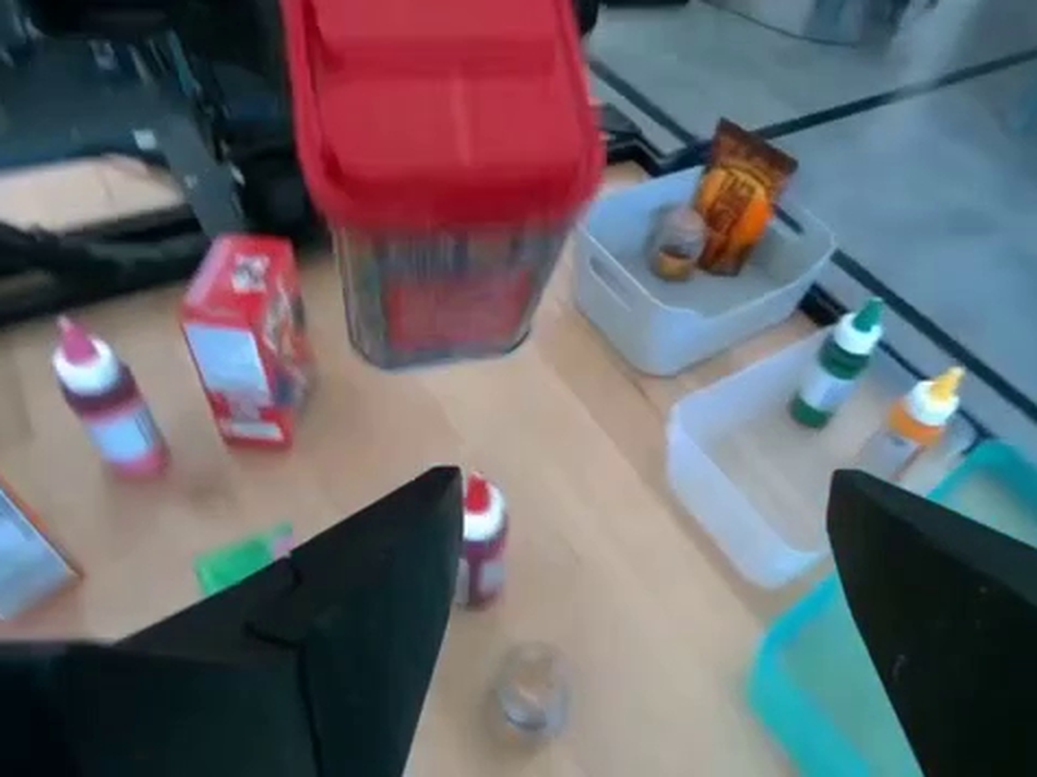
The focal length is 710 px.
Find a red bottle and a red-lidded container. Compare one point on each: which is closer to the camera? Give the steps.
Red bottle: pixel (92, 374), depth ≈ 38.0 cm
Red-lidded container: pixel (450, 151), depth ≈ 11.2 cm
Comparison: 11.2 < 38.0
Closer to the camera: red-lidded container
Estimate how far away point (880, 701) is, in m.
0.42
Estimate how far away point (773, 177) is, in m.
0.58
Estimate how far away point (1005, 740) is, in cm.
6.9
